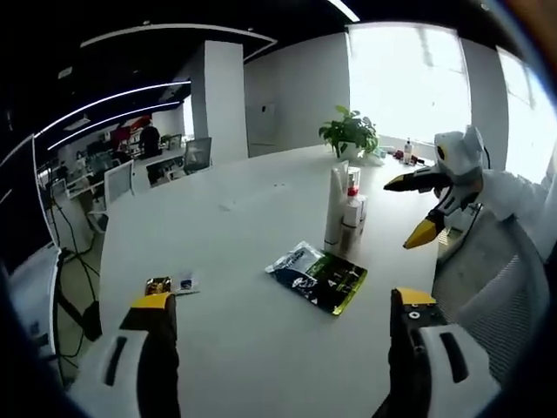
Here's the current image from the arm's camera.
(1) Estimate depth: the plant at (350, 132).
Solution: I'd say 98.0 cm.
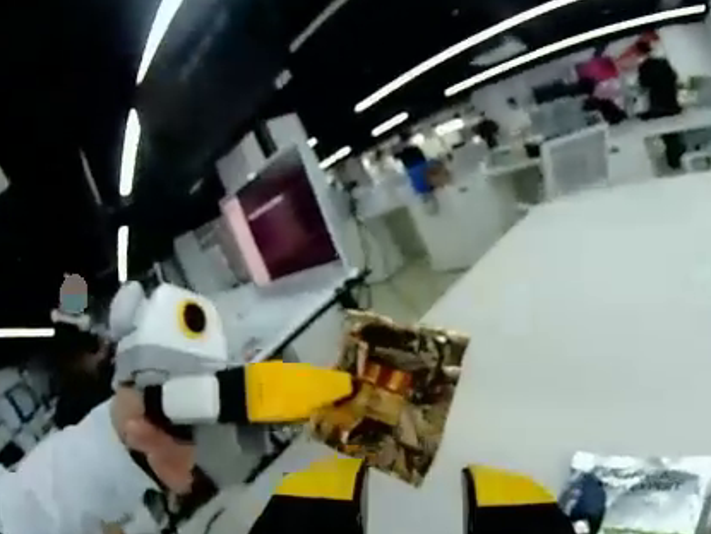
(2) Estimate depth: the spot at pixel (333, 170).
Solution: I'd say 457.4 cm.
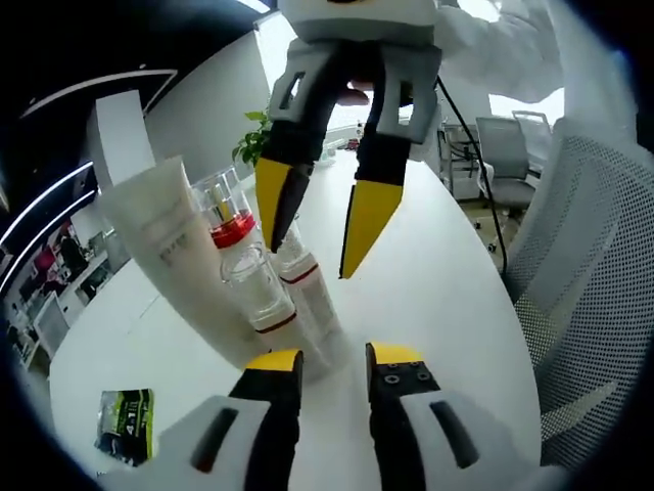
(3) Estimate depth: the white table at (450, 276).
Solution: I'd say 21.5 cm.
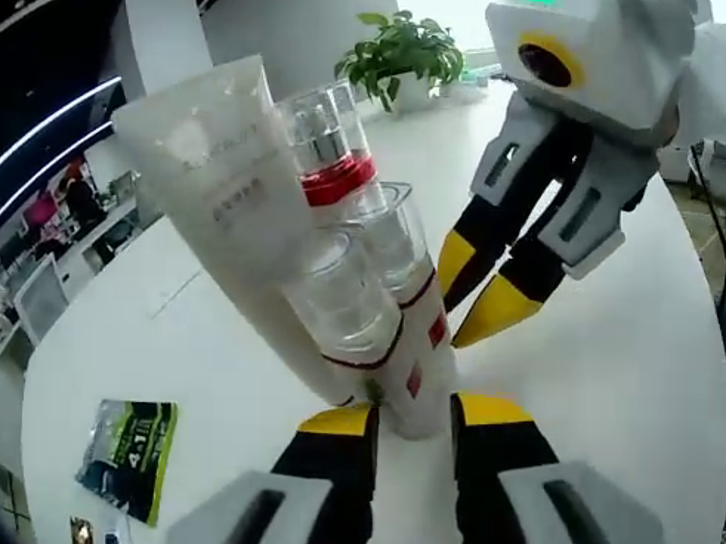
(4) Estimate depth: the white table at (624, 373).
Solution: I'd say 12.6 cm.
